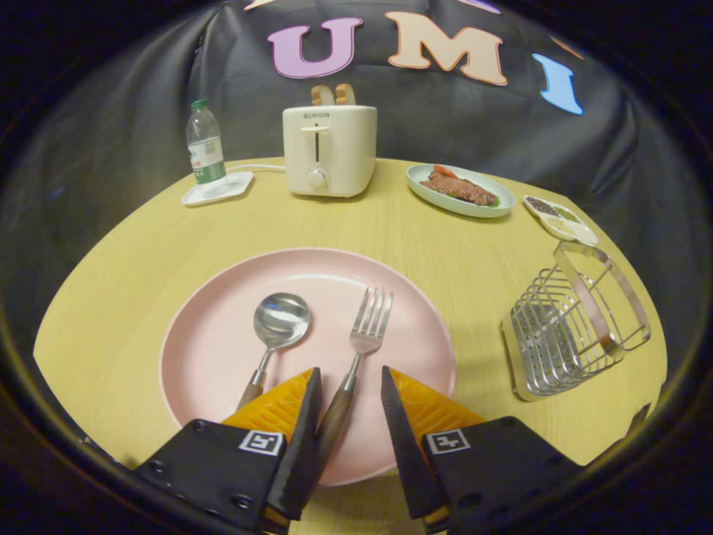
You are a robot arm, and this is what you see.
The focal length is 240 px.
**Question:** Range to point (154, 235), in millimeters?
**Answer:** 309 mm

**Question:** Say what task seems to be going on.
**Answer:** The gripper seems to be picking up or placing cutlery on a plate.

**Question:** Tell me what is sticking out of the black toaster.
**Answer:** The toaster is white, and slices of bread are sticking out.

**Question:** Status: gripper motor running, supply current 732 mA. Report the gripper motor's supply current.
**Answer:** 732 mA

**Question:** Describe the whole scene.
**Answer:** A gripper with orange pads reaches over a light wooden table, where a spoon and a fork lie on a pink plate. Behind them are a white toaster holding bread, a bottle with a green cap, dishes of food and a metal wire rack. A dark cloth with colorful letters hangs in the background.

